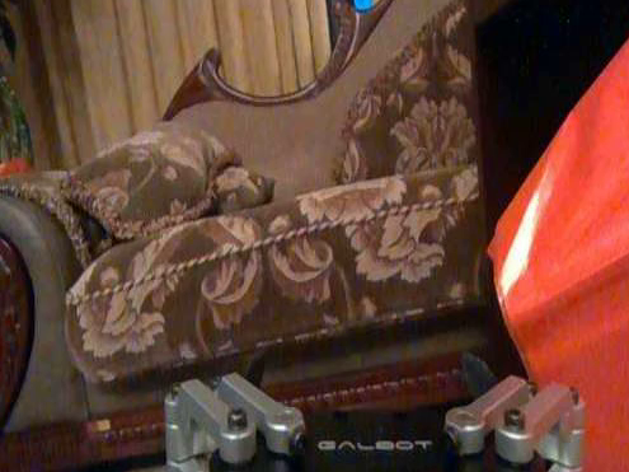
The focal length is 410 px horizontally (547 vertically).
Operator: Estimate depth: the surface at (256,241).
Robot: From the lens, the surface at (256,241) is about 89.3 cm away.
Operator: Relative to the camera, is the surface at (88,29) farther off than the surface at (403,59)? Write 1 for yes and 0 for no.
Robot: 1
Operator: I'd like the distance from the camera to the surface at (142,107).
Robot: The surface at (142,107) appears at a camera distance of 251.5 cm.
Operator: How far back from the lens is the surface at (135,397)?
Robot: The estimated depth of the surface at (135,397) from the camera is 102.5 cm.
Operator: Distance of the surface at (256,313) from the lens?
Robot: From the look of it, the surface at (256,313) is 88.5 cm from the camera.
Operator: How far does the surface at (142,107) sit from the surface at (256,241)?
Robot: The vector from the surface at (256,241) to the surface at (142,107) has a length of 194.2 cm.
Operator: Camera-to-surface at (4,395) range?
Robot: The estimated depth of the surface at (4,395) from the camera is 103.1 cm.
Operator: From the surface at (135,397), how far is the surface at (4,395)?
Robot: The surface at (4,395) lies at a distance from the surface at (135,397) of about 30.8 cm.
